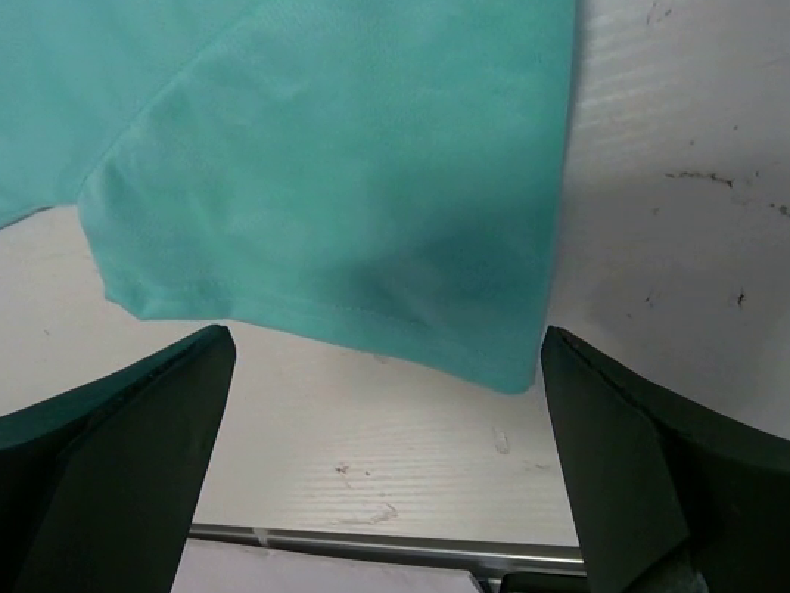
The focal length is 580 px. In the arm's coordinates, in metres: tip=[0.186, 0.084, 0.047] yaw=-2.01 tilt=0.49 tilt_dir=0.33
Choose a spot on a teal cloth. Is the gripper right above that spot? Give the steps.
Teal cloth: pixel (295, 118)
Spot straight below the gripper: (431, 273)
Error right in the picture ≈ -0.042 m
Error up in the picture ≈ 0.044 m
Picture right, in the arm's axes = (cos(yaw), sin(yaw)) = (cos(-2.01), sin(-2.01)) = (-0.425, -0.905)
Picture up, in the arm's axes = (-sin(yaw), cos(yaw)) = (0.905, -0.425)
Move = error right × picture right + error up × picture up = -0.042 × (-0.425, -0.905) + 0.044 × (0.905, -0.425) = (0.058, 0.019) m
Goal = tip + move = (0.186, 0.084) + (0.058, 0.019) = (0.244, 0.103) m
Length of the move = √(0.058² + 0.019²) = 0.061 m
Lined up (within 0.02 m)? 0.061 ≥ 0.02, so no
